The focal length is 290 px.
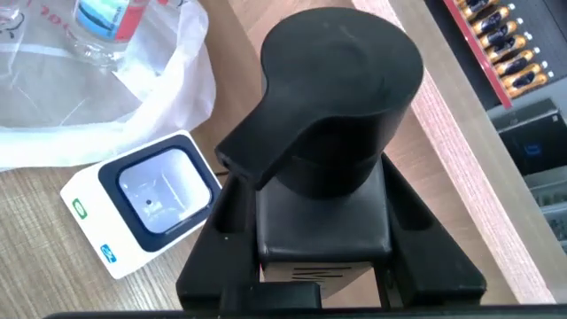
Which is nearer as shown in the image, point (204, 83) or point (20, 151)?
point (20, 151)

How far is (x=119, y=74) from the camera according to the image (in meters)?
0.339

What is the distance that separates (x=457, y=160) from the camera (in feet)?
0.916

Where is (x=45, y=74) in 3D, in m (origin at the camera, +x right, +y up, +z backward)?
(-0.237, 0.087, -0.292)

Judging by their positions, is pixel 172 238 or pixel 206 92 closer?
pixel 172 238

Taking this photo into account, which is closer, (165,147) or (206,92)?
(165,147)

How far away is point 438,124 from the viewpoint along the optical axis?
27.5 centimetres

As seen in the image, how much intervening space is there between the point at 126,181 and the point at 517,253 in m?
0.372

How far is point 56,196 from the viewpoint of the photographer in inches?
10.29

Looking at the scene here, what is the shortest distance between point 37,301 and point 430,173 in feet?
1.311

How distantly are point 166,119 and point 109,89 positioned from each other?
0.081 metres

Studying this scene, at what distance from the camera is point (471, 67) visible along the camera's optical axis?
161.2cm

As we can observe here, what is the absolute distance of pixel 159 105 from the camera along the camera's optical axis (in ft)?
0.996

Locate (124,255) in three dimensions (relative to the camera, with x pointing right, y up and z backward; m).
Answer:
(-0.131, -0.081, -0.243)

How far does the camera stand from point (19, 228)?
0.781ft

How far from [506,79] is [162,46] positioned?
1769mm

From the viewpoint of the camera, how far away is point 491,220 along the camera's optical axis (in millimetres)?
280

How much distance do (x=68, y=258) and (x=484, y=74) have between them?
194.3 centimetres

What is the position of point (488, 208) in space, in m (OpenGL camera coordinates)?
(0.204, -0.048, -0.278)

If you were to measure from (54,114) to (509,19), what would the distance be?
1.900 metres

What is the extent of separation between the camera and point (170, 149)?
0.281m
